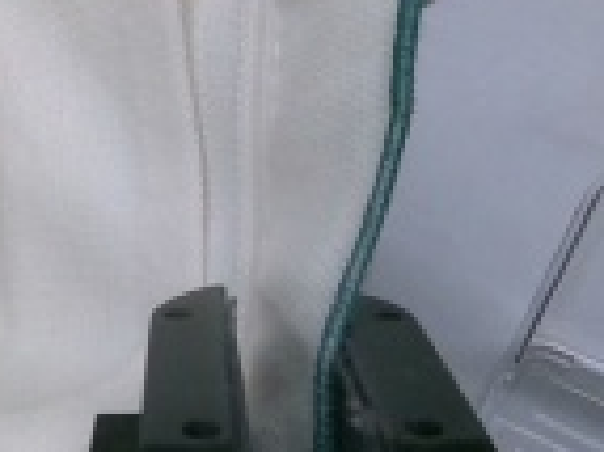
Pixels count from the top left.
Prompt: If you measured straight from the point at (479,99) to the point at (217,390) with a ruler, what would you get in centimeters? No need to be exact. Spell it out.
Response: Twenty centimetres.

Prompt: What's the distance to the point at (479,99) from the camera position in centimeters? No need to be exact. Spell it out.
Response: Twenty-seven centimetres.

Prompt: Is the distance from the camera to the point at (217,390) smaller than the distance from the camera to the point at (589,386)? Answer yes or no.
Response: Yes.

